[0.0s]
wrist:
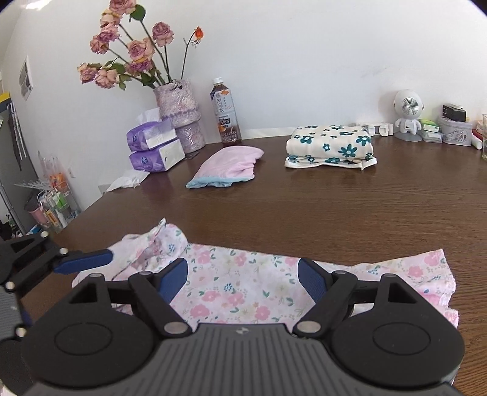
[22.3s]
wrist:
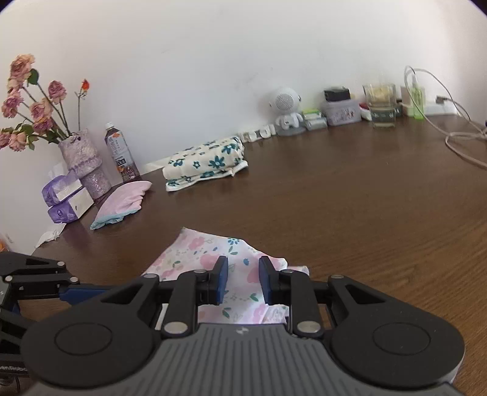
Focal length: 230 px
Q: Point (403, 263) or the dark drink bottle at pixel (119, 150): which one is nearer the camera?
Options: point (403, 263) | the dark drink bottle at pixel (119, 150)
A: point (403, 263)
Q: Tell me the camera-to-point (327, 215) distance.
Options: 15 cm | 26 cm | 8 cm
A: 26 cm
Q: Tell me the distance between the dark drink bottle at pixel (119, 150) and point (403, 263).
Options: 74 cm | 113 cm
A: 74 cm
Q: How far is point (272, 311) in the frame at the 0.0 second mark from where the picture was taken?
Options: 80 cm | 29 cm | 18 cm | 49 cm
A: 18 cm
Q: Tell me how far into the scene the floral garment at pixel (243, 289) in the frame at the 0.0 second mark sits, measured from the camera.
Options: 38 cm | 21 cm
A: 21 cm
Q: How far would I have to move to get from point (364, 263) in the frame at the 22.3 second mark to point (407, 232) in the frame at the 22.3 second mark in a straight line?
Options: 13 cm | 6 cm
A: 6 cm
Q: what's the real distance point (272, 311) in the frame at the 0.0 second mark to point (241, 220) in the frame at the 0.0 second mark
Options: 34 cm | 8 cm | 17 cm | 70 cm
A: 17 cm
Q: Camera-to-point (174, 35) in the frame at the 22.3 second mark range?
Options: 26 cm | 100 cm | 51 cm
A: 51 cm
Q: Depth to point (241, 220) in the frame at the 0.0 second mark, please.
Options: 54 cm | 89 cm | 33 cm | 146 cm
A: 33 cm
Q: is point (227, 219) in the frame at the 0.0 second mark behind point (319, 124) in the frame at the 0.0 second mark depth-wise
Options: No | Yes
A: No
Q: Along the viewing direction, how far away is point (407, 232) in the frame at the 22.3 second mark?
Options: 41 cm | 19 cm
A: 19 cm
